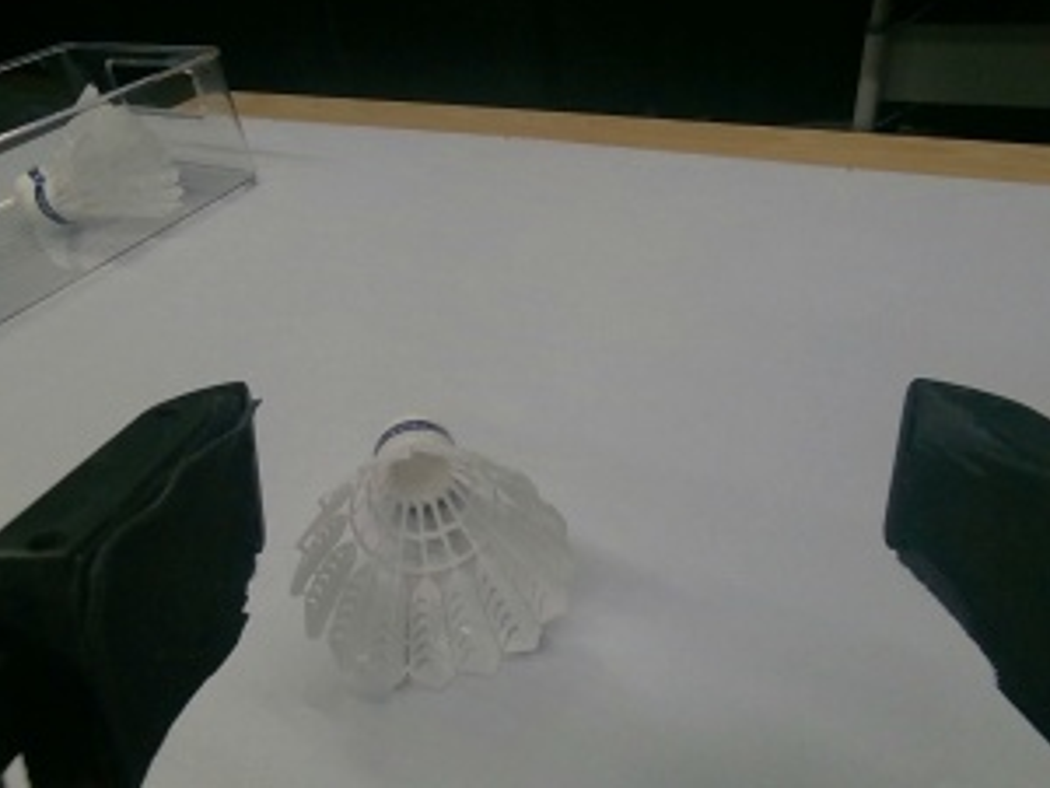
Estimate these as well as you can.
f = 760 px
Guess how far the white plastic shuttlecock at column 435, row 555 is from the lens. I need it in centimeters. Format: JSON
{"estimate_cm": 18.9}
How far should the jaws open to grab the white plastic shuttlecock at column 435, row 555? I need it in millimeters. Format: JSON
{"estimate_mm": 63}
